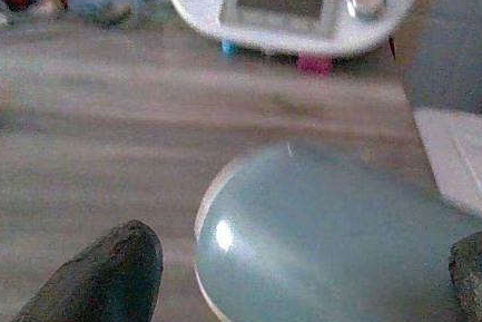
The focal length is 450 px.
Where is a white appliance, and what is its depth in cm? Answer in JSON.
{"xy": [335, 8], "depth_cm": 47.1}
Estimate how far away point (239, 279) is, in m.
0.137
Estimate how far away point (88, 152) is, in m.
0.297
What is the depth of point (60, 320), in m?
0.064
